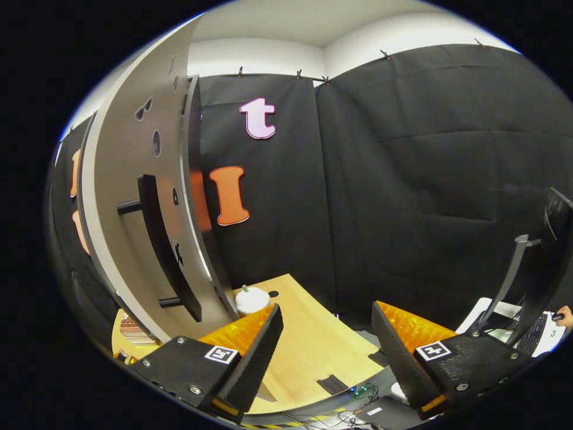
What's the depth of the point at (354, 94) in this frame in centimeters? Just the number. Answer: 88.4
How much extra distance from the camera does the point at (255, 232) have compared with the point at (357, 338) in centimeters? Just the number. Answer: 60.5
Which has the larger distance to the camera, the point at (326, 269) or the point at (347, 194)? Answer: point at (326, 269)
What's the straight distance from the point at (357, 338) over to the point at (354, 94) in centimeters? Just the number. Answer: 139.8
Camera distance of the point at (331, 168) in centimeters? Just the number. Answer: 117.2
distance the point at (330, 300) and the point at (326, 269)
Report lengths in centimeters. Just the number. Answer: 35.1
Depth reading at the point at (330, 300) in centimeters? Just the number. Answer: 137.5
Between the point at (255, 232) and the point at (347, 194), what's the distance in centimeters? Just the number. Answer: 59.7
